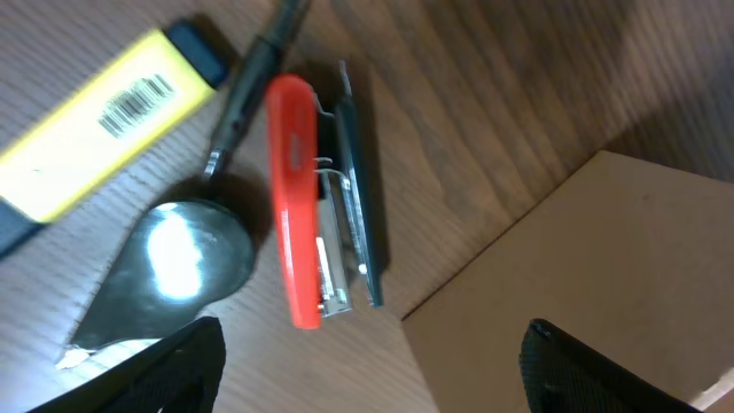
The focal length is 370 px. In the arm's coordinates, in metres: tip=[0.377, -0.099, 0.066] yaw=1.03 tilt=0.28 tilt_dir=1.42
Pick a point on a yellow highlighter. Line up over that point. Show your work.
Yellow highlighter: at (164, 76)
Where the gripper would land: (329, 242)
Error right in the image ≈ -0.051 m
Error up in the image ≈ 0.062 m
Image right, in the arm's axes = (cos(yaw), sin(yaw)) = (cos(1.03), sin(1.03)) = (0.515, 0.857)
Image up, in the arm's axes = (-sin(yaw), cos(yaw)) = (-0.857, 0.515)
Move = error right · image right + error up · image up = -0.051 · (0.515, 0.857) + 0.062 · (-0.857, 0.515) = (-0.079, -0.012) m
Target = tip + move = (0.377, -0.099) + (-0.079, -0.012) = (0.298, -0.111) m
Length of the move = √((-0.079)² + (-0.012)²) = 0.080 m
Lined up before moving (within 0.02 m)? 0.080 ≥ 0.02, so no
